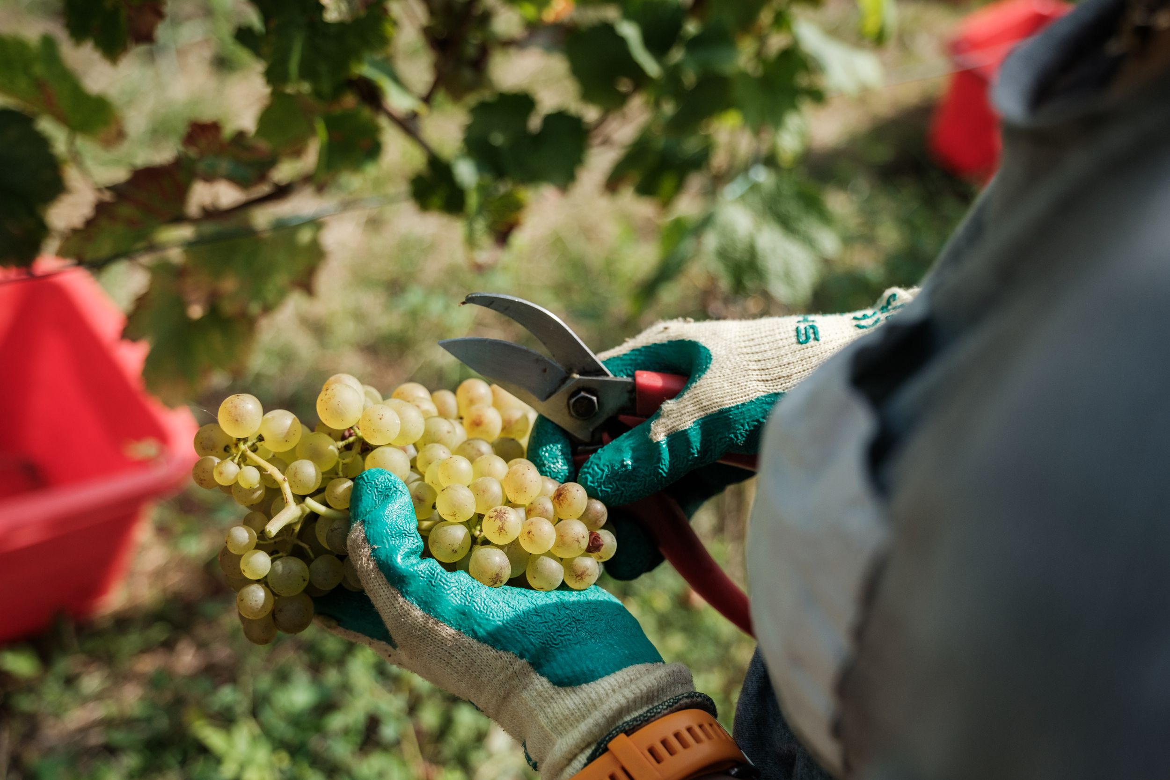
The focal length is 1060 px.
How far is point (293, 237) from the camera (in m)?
0.675
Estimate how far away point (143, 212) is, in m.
0.610
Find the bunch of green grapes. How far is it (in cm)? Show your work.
Pixel: (438, 476)
Opposite edges: (195, 483), (603, 504)
Size in pixels = √((603 − 195)² + (504 − 483)²) = 409 px
Actual size ≈ 16.3 cm
Distance = focal length × actual size / size in pixels = 1060 × 16.3 / 409 = 42.2 cm
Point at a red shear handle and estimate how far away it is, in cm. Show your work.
Pixel: (691, 558)
Opposite edges: (644, 498), (754, 635)
Size in pixels = √((754 − 644)² + (635 − 498)²) = 176 px
Actual size ≈ 7.7 cm
Distance = focal length × actual size / size in pixels = 1060 × 7.7 / 176 = 46.4 cm
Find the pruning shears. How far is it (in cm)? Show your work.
Pixel: (598, 423)
Opposite edges: (486, 293), (750, 631)
Size in pixels = √((750 − 486)² + (631 − 293)²) = 429 px
Actual size ≈ 18.6 cm
Distance = focal length × actual size / size in pixels = 1060 × 18.6 / 429 = 46.0 cm
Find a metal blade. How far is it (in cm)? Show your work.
Pixel: (545, 332)
Opposite edges: (471, 293), (611, 375)
Size in pixels = √((611 − 471)² + (375 − 293)²) = 162 px
Actual size ≈ 6.8 cm
Distance = focal length × actual size / size in pixels = 1060 × 6.8 / 162 = 44.5 cm
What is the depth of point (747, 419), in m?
0.466
